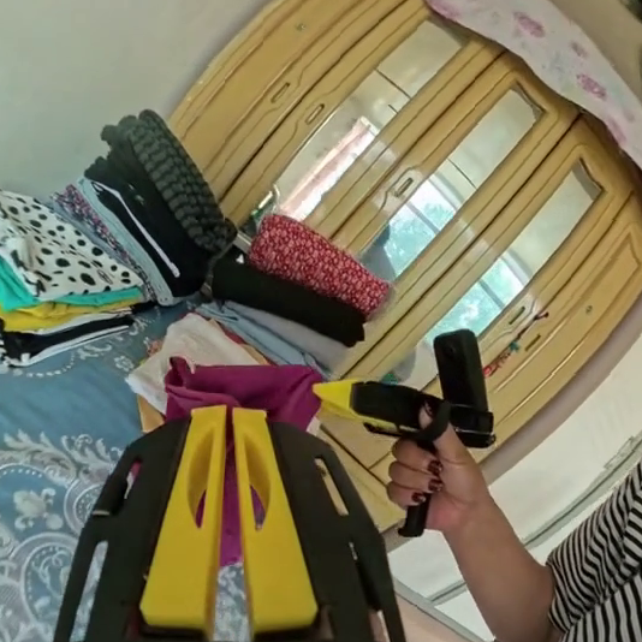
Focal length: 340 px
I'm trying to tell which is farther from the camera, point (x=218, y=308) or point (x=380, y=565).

Point (x=218, y=308).

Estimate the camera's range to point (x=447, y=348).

Roughly 31.7 centimeters.

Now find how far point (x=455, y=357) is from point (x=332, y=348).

Roughly 54.1 centimeters.

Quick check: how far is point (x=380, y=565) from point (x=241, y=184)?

Roughly 118.2 centimeters.

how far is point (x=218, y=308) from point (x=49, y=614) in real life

Roughly 74.7 centimeters.

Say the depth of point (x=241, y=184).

Roughly 109.6 centimeters.

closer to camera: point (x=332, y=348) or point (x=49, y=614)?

Point (x=49, y=614).

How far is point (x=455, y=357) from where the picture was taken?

Roughly 31.0 centimeters.

